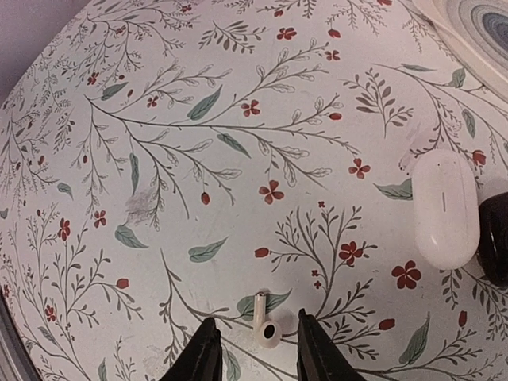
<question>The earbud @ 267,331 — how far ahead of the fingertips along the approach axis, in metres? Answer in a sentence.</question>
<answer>Projected onto the approach axis, the distance from the fingertips to the earbud @ 267,331 comes to 0.024 m.</answer>
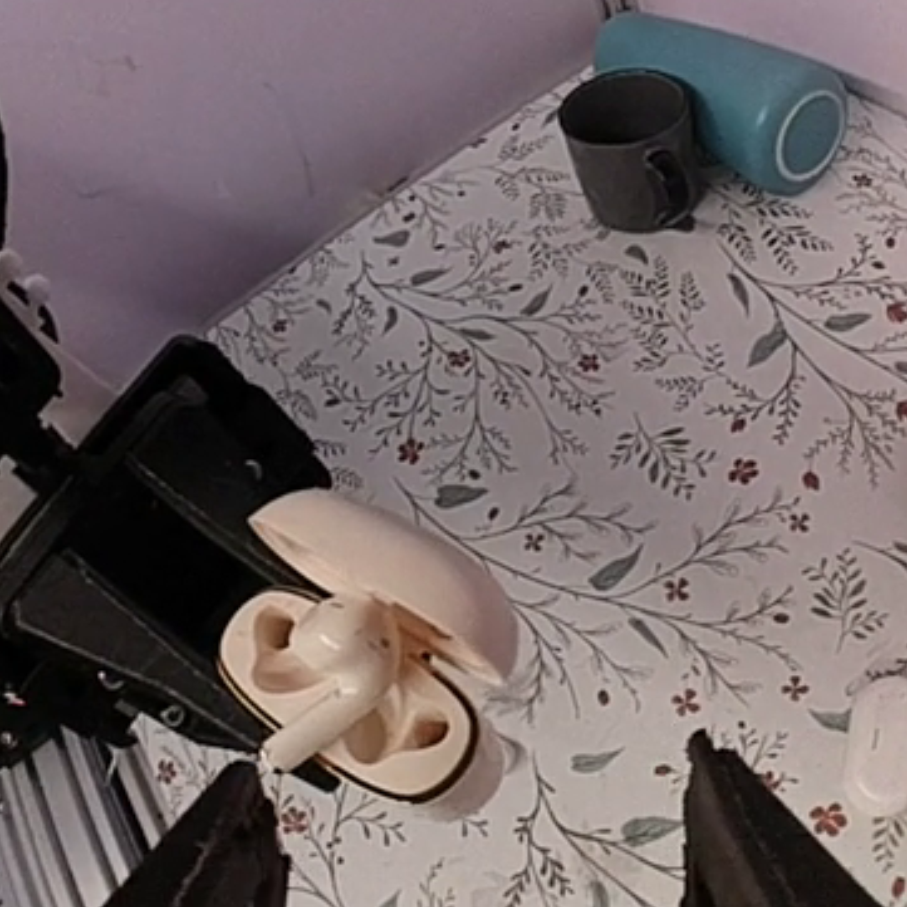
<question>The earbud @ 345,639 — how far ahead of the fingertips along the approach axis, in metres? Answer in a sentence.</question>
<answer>Projected onto the approach axis, the distance from the fingertips to the earbud @ 345,639 comes to 0.031 m.</answer>
